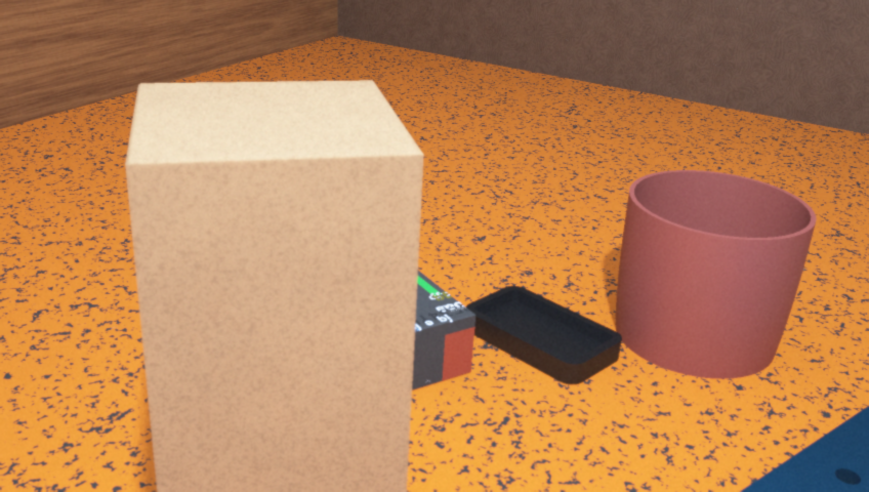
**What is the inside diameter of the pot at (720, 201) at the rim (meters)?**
0.096

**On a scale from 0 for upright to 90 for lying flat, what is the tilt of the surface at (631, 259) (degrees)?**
1

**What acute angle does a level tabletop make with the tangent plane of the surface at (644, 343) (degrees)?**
85

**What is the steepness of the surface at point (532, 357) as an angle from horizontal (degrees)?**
90

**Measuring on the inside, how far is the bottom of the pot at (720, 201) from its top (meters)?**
0.080

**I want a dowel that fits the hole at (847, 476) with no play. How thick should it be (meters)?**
0.011

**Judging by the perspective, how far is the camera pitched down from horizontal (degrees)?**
25

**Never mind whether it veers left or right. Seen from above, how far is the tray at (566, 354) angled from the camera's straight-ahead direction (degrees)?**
46

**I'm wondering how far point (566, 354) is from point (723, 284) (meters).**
0.094

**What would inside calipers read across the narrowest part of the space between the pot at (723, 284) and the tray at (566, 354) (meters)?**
0.009

